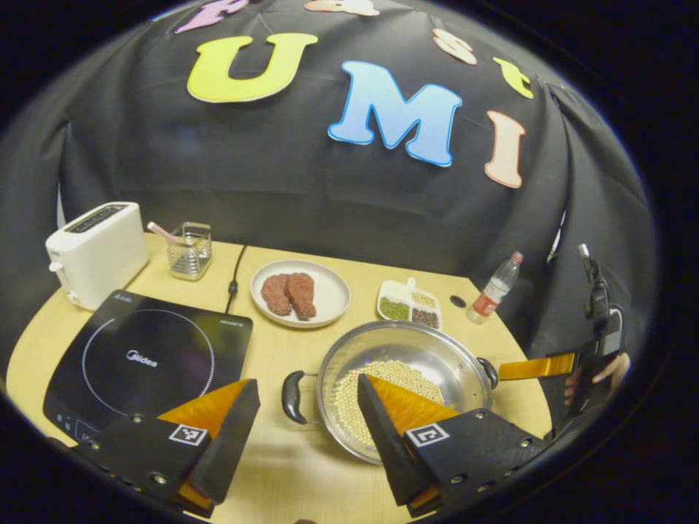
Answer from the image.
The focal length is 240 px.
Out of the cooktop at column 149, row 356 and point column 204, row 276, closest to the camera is the cooktop at column 149, row 356.
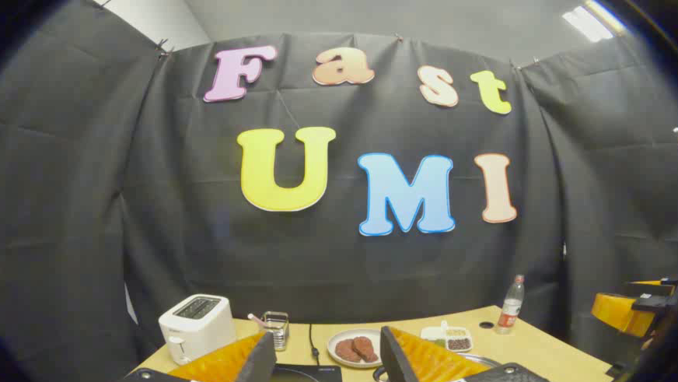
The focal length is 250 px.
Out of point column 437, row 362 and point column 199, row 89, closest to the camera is point column 437, row 362.
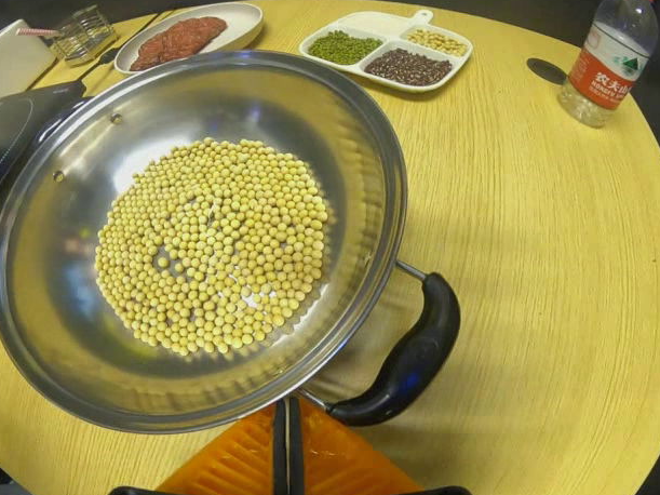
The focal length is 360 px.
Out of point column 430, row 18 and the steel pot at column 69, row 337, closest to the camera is the steel pot at column 69, row 337.
